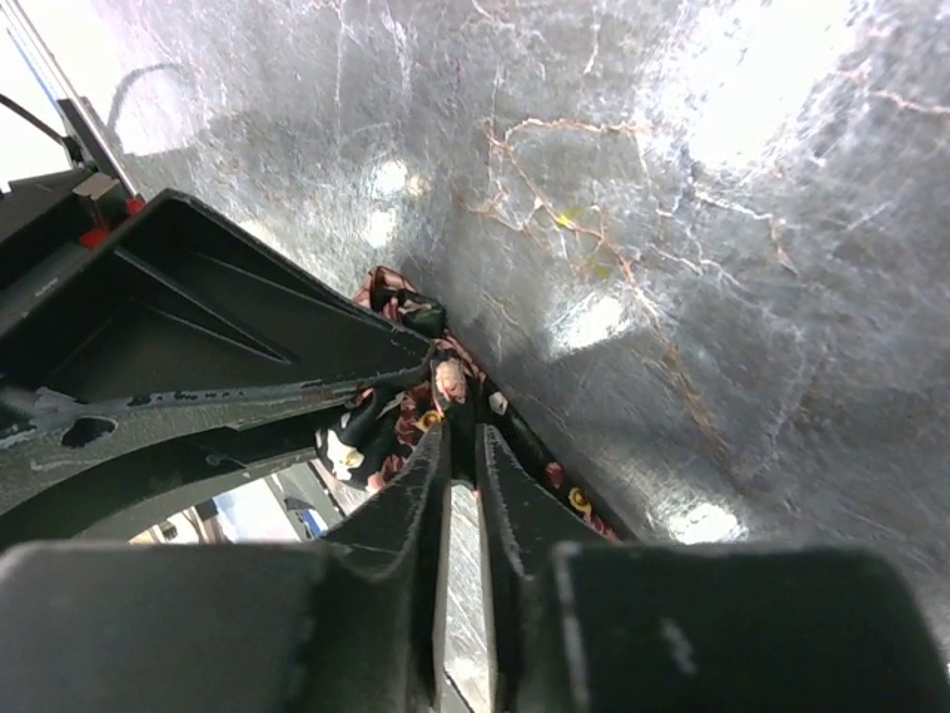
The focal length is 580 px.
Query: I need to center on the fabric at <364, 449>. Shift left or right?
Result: Left.
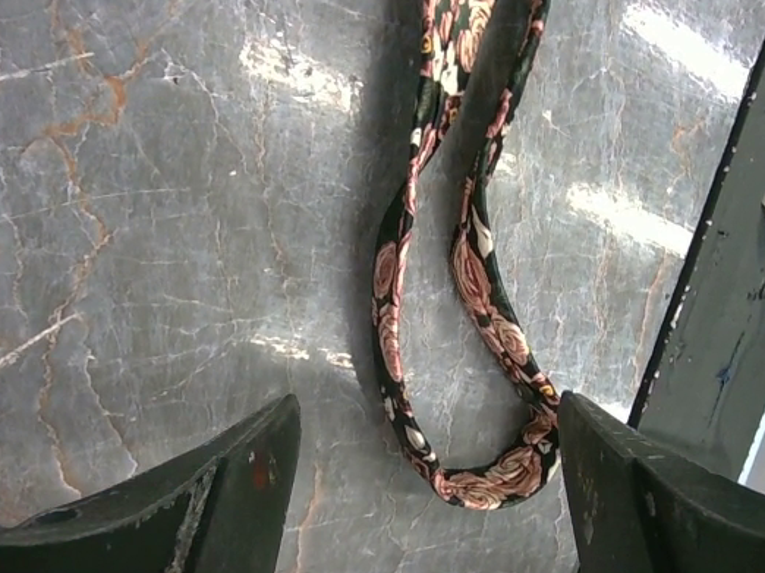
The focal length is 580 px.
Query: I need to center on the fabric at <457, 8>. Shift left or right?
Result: Right.
